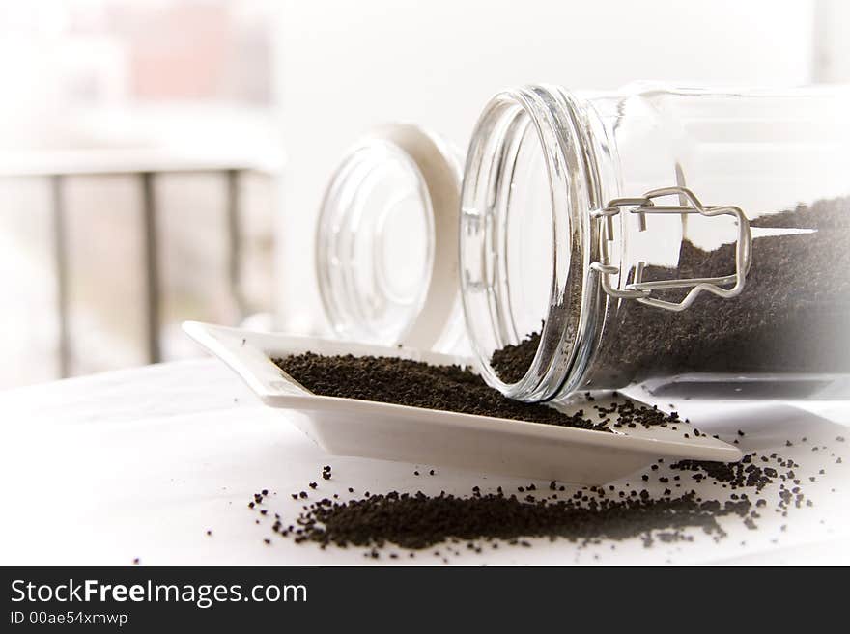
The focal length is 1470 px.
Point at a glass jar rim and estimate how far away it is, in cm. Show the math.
Pixel: (567, 236)
Endpoints: (535, 86), (538, 399)
Span in the image = sqrt((538 - 535)^2 + (399 - 86)^2) = 313 px
Physical span: about 10.0 cm
Depth = focal length * physical span / span in the image = 1470 * 10.0 / 313 = 47.0 cm
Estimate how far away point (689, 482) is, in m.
0.455
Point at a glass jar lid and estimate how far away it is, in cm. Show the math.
Pixel: (391, 239)
Endpoints: (382, 344), (401, 124)
Span in the image = sqrt((401 - 382)^2 + (344 - 124)^2) = 221 px
Physical span: about 10.2 cm
Depth = focal length * physical span / span in the image = 1470 * 10.2 / 221 = 67.8 cm
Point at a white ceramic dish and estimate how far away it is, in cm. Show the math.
Pixel: (442, 426)
Endpoints: (184, 329), (740, 456)
Span in the image = sqrt((740 - 184)^2 + (456 - 329)^2) = 570 px
Physical span: about 17.1 cm
Depth = focal length * physical span / span in the image = 1470 * 17.1 / 570 = 44.1 cm
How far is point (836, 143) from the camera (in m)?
0.498
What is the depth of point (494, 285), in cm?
55.2
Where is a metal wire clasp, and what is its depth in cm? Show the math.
Pixel: (693, 284)
Endpoints: (602, 241), (749, 259)
Span in the image = sqrt((749 - 602)^2 + (259 - 241)^2) = 148 px
Physical span: about 4.5 cm
Depth = focal length * physical span / span in the image = 1470 * 4.5 / 148 = 44.7 cm
